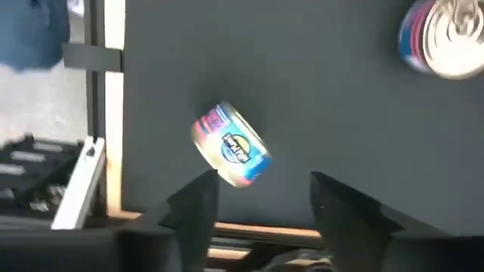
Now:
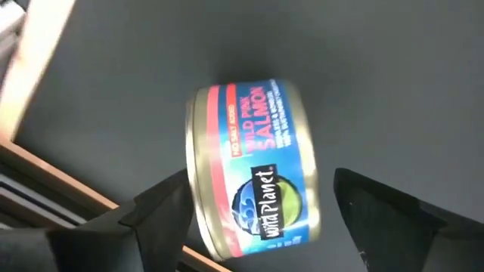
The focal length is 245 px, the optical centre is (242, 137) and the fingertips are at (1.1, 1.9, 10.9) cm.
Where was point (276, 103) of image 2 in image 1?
[219, 111]
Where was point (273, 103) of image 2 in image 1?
[218, 112]
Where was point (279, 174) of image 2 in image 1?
[232, 134]
